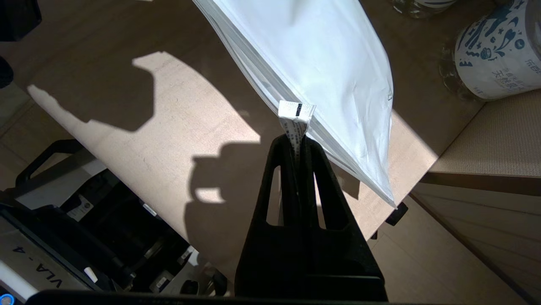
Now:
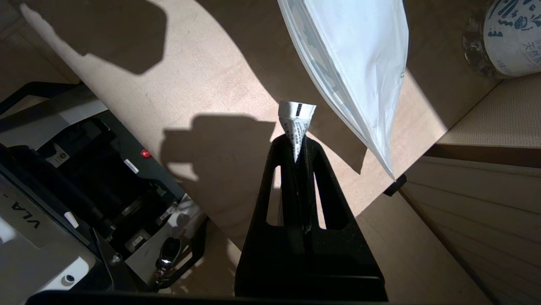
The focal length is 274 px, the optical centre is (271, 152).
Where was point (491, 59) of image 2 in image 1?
[468, 87]
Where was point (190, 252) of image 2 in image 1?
[213, 290]
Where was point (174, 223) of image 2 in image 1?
[194, 262]
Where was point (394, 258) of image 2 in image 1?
[428, 277]
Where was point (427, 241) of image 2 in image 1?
[461, 256]
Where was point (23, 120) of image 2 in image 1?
[51, 177]
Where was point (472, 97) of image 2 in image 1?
[458, 121]
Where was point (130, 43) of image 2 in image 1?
[127, 117]
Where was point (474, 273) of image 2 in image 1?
[520, 289]
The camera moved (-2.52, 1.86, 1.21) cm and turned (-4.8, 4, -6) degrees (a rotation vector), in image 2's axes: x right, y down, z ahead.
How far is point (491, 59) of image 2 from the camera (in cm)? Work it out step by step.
Same point in image 1: (468, 87)
Lens distortion: small
Corrected for the turn = (468, 87) rotated by (4.8, -4, 6) degrees = (450, 86)
Disparity in x = 450 - 491 = -41 px
Pixels from centre = 450 - 271 = 179 px
Depth = (focal length * move right - pixels from centre * move ahead) / disparity = (274 * (-2.52) - 179 * 1.21) / (-41) = (-690.48 - 216.59) / (-41) = -907.07 / (-41) = 22.1 cm
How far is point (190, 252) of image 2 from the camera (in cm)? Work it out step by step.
Same point in image 1: (213, 290)
Lens distortion: small
Corrected for the turn = (213, 290) rotated by (4.8, -4, 6) degrees = (182, 257)
Disparity in x = 182 - 190 = -8 px, too small to triangulate
Depth ~ 75.4 cm
